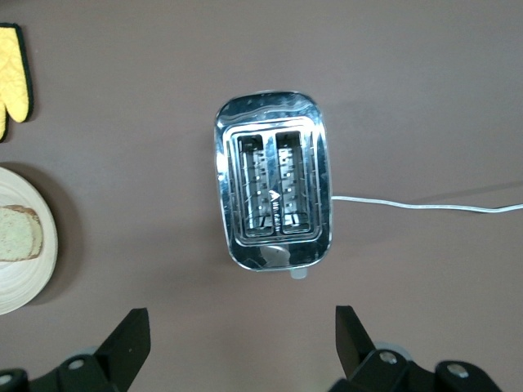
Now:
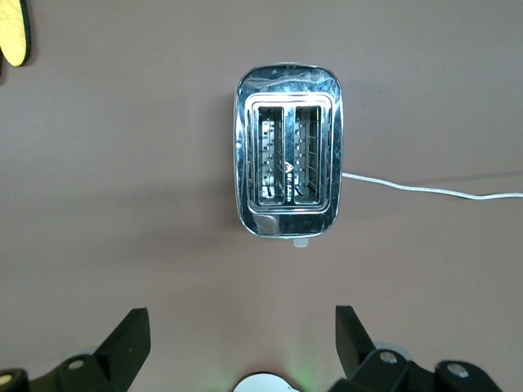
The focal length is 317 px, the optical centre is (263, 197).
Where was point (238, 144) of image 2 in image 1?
[220, 177]
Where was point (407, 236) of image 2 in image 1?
[420, 258]
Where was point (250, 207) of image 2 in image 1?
[238, 240]
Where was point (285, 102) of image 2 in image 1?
[264, 130]
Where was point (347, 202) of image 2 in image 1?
[351, 227]
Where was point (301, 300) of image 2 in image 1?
[313, 336]
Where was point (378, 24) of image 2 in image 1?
[361, 44]
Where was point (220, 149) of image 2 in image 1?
[214, 182]
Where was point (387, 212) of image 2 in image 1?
[395, 234]
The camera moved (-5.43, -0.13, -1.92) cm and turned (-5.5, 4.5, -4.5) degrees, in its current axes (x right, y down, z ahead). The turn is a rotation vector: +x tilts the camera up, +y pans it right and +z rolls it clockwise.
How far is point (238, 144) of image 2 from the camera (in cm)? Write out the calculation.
Same point in image 1: (220, 177)
Lens distortion: small
With the camera's turn undone = (220, 177) rotated by (5.5, -4.5, 4.5) degrees = (197, 141)
Disparity in x = 197 − 238 = -41 px
Pixels from centre = 197 − 263 = -66 px
Depth = (focal length × move right − pixels from centre × move ahead) / disparity = (317 × (-5.43) − (-66) × (-1.92)) / (-41) = (-1721.31 − 126.72) / (-41) = -1848.03 / (-41) = 45.1 cm
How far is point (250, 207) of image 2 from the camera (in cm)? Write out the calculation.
Same point in image 1: (238, 240)
Lens distortion: small
With the camera's turn undone = (238, 240) rotated by (5.5, -4.5, 4.5) degrees = (211, 207)
Disparity in x = 211 − 250 = -39 px
Pixels from centre = 211 − 263 = -52 px
Depth = (focal length × move right − pixels from centre × move ahead) / disparity = (317 × (-5.43) − (-52) × (-1.92)) / (-39) = (-1721.31 − 99.84) / (-39) = -1821.15 / (-39) = 46.7 cm
